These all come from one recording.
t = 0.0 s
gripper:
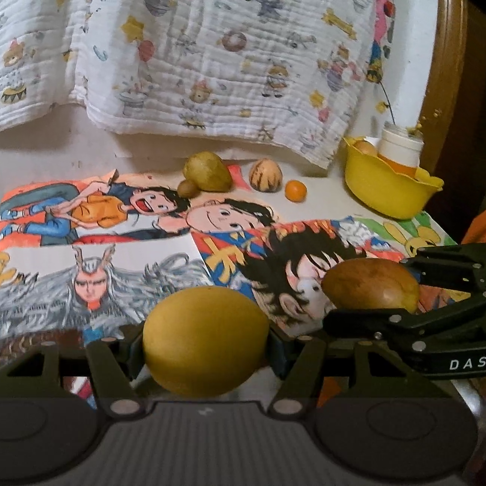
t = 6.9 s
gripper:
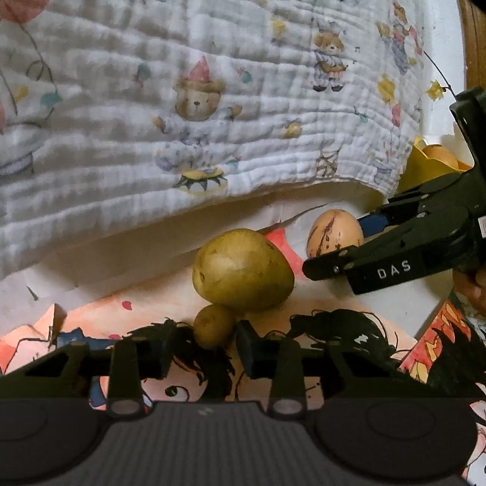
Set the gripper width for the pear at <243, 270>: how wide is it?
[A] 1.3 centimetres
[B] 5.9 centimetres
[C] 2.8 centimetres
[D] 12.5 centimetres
[B]
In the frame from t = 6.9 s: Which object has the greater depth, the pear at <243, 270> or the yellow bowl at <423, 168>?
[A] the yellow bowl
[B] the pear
[A]
